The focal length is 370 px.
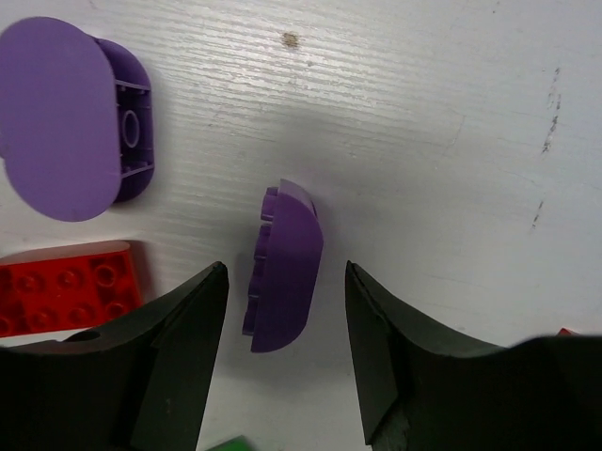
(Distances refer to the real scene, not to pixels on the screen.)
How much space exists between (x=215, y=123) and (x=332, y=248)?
7.2 cm

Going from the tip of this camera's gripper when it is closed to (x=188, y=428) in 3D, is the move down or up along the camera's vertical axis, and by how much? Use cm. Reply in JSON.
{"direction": "down", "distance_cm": 3.7}

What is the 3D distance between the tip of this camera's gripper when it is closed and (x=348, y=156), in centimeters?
5.4

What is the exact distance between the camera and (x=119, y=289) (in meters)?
0.147

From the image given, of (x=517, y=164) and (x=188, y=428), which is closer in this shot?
(x=188, y=428)

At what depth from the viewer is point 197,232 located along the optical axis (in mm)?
160

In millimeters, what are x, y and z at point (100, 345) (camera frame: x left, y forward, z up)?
(37, 67, -21)

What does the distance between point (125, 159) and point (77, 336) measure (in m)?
0.077

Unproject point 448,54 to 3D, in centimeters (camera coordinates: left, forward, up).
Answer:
(-5.7, 14.1, 6.8)

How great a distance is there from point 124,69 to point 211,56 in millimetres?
32

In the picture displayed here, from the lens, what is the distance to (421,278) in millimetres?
168

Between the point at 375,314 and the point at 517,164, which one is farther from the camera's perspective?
the point at 517,164

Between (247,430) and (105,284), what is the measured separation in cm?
10.8

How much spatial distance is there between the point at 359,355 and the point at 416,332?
3.6 cm

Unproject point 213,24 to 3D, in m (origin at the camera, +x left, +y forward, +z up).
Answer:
(0.033, 0.137, 0.077)

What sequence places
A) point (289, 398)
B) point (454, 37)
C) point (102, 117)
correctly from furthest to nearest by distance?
point (289, 398), point (454, 37), point (102, 117)

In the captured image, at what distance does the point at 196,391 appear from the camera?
0.105 meters

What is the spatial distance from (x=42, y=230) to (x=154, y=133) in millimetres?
67

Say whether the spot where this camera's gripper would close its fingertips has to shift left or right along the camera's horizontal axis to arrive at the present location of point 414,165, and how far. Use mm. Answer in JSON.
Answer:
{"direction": "right", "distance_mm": 53}

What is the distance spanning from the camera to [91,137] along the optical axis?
118 mm

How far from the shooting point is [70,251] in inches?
5.99

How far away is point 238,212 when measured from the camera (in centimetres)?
15.8

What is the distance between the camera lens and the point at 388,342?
0.076 metres

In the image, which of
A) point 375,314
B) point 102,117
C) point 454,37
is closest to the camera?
point 375,314

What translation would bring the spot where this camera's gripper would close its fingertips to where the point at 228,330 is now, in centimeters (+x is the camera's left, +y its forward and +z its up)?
(2.8, 2.4, -3.0)

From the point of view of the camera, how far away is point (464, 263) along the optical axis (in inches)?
6.53

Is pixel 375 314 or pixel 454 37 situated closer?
pixel 375 314
